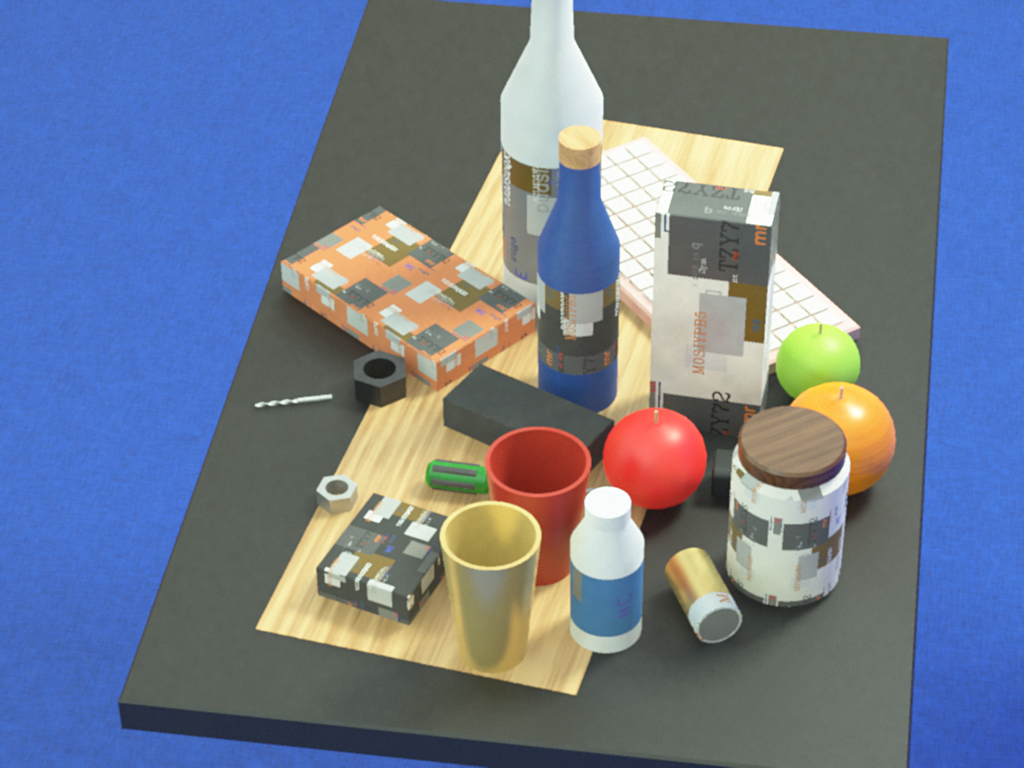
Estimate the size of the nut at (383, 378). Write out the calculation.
Physical size ~ 3.8 cm
Endpoints: (354, 380), (405, 377)
Size in pixels = sqrt((405 - 354)**2 + (380 - 377)**2) = 51 px
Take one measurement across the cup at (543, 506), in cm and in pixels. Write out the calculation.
Physical size ~ 6.3 cm
Endpoints: (491, 498), (582, 513)
Size in pixels = sqrt((582 - 491)**2 + (513 - 498)**2) = 92 px
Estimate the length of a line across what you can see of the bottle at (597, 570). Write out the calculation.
Physical size ~ 4.8 cm
Endpoints: (570, 570), (642, 570)
Size in pixels = 642 - 570 = 72 px
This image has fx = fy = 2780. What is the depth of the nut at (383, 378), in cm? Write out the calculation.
Distance from the camera = focal length * physical size / size in pixels = 2780 * 3.8 / 51 = 207.1 cm
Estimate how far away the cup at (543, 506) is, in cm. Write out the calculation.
Distance from the camera = focal length * physical size / size in pixels = 2780 * 6.3 / 92 = 190.4 cm
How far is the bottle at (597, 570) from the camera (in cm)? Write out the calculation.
Distance from the camera = focal length * physical size / size in pixels = 2780 * 4.8 / 72 = 185.3 cm
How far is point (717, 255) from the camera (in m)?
1.954
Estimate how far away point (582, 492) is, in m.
1.890
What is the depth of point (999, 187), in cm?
365.1
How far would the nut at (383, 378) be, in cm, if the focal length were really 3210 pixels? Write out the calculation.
Distance from the camera = focal length * physical size / size in pixels = 3210 * 3.8 / 51 = 239.2 cm
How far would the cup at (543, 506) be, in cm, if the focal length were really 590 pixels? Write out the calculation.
Distance from the camera = focal length * physical size / size in pixels = 590 * 6.3 / 92 = 40.4 cm
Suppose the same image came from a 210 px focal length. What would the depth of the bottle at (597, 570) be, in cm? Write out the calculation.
Distance from the camera = focal length * physical size / size in pixels = 210 * 4.8 / 72 = 14.0 cm
